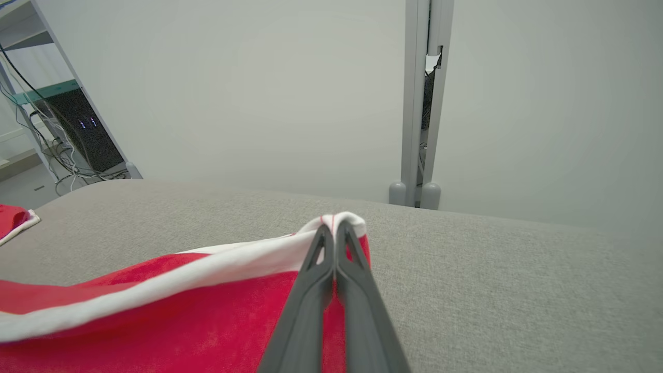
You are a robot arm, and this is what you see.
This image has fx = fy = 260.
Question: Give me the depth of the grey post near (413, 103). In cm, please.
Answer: About 47.8 centimetres

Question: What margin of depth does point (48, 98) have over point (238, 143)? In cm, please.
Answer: About 54.5 centimetres

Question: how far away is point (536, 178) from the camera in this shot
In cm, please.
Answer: About 47.5 centimetres

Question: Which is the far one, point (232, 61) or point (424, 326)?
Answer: Point (232, 61)

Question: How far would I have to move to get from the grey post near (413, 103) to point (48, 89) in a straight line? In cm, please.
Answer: About 179.4 centimetres

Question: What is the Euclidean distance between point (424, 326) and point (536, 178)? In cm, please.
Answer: About 46.3 centimetres

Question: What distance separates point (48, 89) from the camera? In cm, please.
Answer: About 121.7 centimetres

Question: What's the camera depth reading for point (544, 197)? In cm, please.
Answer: About 49.0 centimetres

